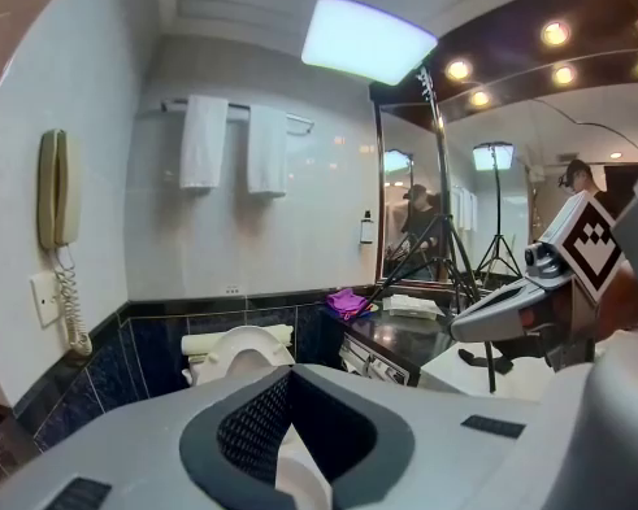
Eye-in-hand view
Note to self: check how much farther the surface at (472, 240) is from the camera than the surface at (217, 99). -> It's 28.7 in farther away.
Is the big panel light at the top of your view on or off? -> Switched on
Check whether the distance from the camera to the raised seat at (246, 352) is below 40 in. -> Yes
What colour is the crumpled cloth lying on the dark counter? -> The crumpled cloth is purple.
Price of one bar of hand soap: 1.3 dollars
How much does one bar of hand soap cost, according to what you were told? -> One bar of hand soap costs 1.3 dollars.
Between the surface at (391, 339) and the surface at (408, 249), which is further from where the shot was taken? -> The surface at (408, 249) is farther.
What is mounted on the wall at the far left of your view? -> It is a telephone with a coiled cord.
